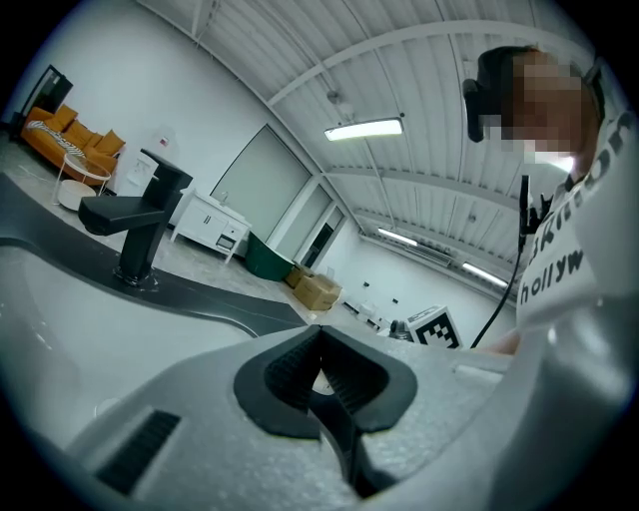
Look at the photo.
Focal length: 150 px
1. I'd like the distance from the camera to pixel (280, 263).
I'd say 2.82 m.
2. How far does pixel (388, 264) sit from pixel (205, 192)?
Looks like 5.24 m.
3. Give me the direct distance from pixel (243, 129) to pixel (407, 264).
I'd say 5.46 m.
